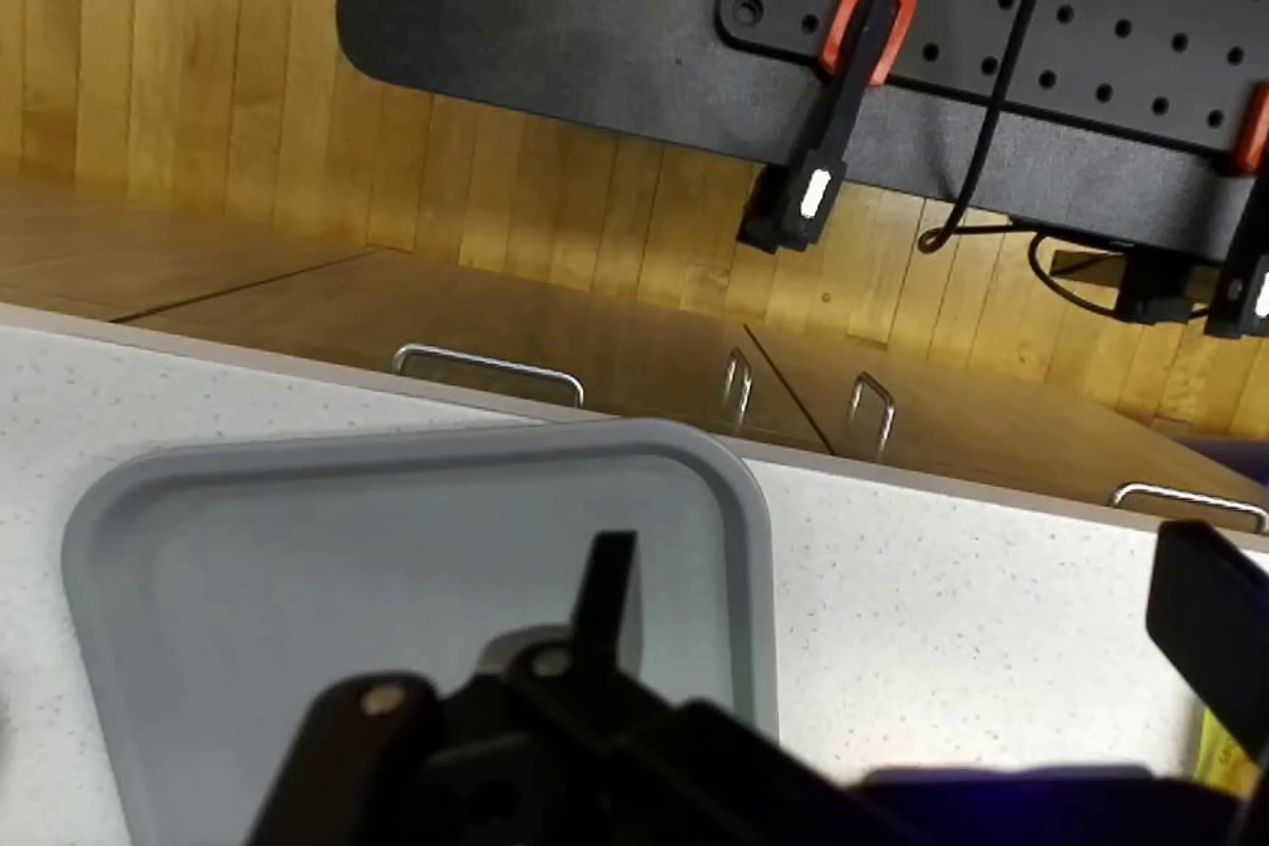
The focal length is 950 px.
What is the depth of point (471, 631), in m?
0.44
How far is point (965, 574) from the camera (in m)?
0.45
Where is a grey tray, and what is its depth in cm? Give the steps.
Pixel: (296, 564)
Opposite edges: (100, 714), (769, 535)
Size in the image = √((769 - 100)² + (714 - 535)²) = 693 px
Physical size ≈ 31.2 cm
Distance from the camera = focal length · physical size / size in the image = 950 · 31.2 / 693 = 42.8 cm
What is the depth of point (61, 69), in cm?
111.1
